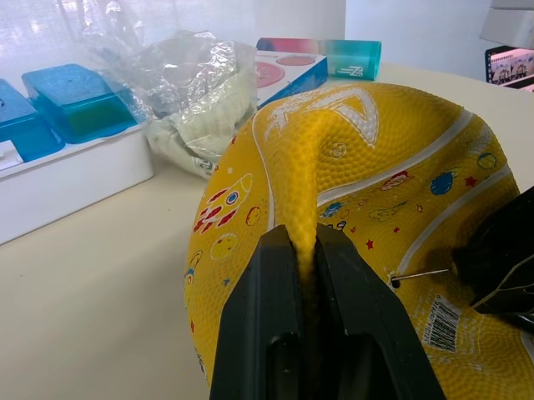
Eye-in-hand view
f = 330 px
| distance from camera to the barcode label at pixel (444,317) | 15.8 centimeters |
